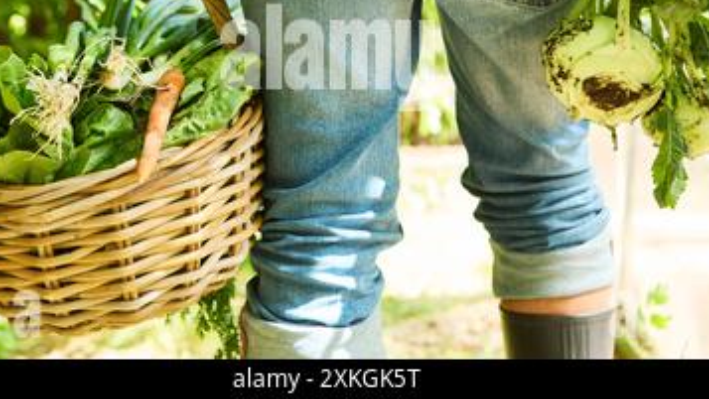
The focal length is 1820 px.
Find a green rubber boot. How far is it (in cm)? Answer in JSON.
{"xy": [559, 336], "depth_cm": 205.8}
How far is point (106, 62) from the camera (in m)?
1.83
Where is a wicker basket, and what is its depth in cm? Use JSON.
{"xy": [100, 211], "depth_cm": 173.0}
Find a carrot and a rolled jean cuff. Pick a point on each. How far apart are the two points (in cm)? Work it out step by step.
Carrot: at (159, 122), depth ≈ 173.1 cm
Rolled jean cuff: at (310, 340), depth ≈ 187.8 cm
Gap across the image ≈ 26.9 cm
Depth gap = 187.8 - 173.1 = 14.7 cm
Total distance = √(gap across the image² + depth gap²) = √(26.9² + 14.7²) = 30.7 cm
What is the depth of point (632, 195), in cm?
272.6
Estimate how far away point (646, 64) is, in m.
1.72
